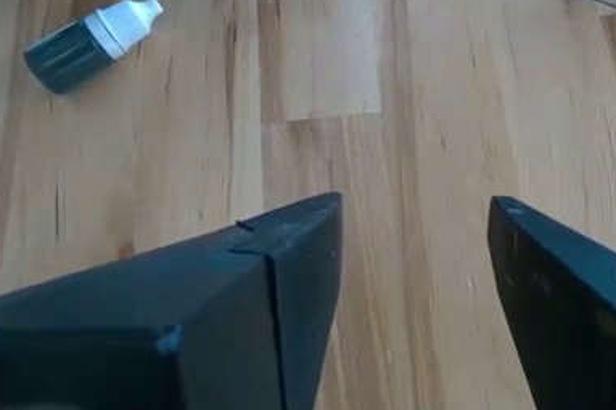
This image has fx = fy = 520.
**Question:** If one arm comes in from the left edge of the photo and another from the right, which arm is nearer to the white-tipped bottle at (94, 42), left or right?
a) left
b) right
**Answer:** a

**Question:** If a grasp were aimed at the exact centre of this view, on which side of the gripper would the white cap at (118, 23) be, right or left?
a) right
b) left
**Answer:** b

